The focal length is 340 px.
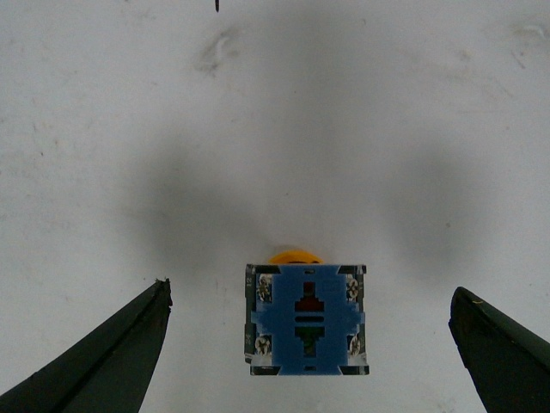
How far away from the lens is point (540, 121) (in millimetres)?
180

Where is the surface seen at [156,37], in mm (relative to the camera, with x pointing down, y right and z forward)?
(-95, -64, 185)

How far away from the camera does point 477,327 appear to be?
0.288 ft

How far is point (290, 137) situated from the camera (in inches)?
7.02

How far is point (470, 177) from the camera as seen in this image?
176mm

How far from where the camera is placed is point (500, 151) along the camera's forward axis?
17.7 centimetres

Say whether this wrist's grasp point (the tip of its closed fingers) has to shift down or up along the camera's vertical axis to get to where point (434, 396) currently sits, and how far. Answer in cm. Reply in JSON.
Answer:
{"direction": "down", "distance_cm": 6.6}

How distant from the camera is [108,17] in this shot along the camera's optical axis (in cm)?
18.7

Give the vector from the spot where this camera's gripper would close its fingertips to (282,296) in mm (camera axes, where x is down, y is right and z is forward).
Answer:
(2, -7, -6)

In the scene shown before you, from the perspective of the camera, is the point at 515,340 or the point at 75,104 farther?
the point at 75,104

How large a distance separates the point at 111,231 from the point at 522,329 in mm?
169

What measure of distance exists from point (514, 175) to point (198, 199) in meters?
0.163

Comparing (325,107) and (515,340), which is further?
(325,107)

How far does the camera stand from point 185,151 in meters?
0.177

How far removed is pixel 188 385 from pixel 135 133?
128 mm

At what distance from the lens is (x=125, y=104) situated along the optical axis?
0.180 meters

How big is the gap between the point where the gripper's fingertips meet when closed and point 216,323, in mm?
81

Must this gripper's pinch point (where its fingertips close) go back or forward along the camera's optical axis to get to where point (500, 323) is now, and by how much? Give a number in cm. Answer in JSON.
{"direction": "back", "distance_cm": 1.9}

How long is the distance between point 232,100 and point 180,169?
46 mm

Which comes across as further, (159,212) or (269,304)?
(159,212)

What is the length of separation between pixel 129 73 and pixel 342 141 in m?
0.119

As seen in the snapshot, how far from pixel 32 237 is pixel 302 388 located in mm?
153

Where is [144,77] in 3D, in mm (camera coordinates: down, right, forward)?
(-72, -70, 182)

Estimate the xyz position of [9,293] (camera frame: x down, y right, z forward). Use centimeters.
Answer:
(4.1, -13.1, 16.8)

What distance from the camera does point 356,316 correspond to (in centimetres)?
9.5
